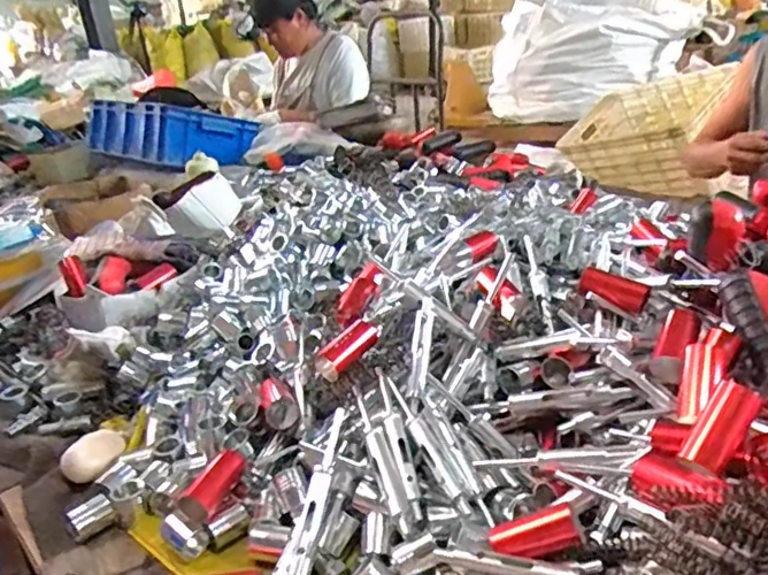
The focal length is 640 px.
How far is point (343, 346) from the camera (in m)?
0.601
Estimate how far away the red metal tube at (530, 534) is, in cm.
45.7
